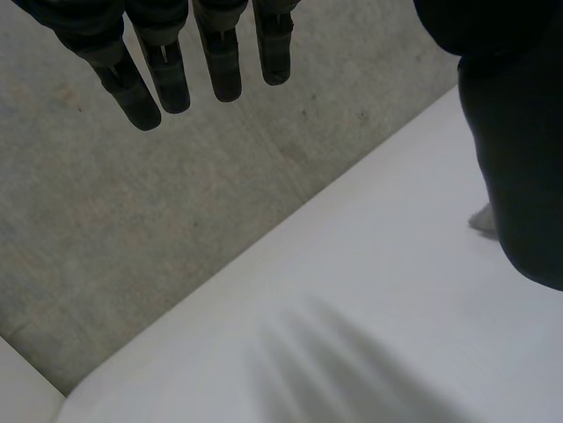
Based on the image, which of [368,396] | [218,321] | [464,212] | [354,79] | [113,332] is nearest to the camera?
[368,396]

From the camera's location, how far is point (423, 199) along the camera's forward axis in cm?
42.3

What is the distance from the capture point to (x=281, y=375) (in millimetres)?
317

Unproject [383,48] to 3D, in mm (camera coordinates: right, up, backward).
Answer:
(221, 363, -752)

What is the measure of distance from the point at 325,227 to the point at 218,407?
0.29 metres

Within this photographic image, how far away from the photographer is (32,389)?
21.11 inches

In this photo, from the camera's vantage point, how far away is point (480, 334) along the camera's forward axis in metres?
0.23

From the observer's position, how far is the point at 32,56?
1.804 feet

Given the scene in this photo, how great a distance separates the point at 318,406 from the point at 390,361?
6.4cm

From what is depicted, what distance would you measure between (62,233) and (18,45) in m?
0.30

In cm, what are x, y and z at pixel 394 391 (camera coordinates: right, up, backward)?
(7.7, -12.1, -23.4)

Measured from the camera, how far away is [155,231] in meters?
0.63

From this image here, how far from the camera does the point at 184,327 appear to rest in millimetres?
542

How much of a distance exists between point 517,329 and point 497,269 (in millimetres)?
61

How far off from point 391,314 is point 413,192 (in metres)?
0.21

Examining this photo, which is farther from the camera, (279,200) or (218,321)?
(279,200)

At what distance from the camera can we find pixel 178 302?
2.132ft

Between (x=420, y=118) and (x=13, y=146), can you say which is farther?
(x=420, y=118)

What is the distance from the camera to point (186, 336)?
511 mm

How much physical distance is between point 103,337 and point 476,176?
645mm

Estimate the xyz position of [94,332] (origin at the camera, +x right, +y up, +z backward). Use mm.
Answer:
(-335, -211, -610)

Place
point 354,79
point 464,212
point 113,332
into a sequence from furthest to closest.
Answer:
1. point 354,79
2. point 113,332
3. point 464,212

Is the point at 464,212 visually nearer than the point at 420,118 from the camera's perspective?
Yes
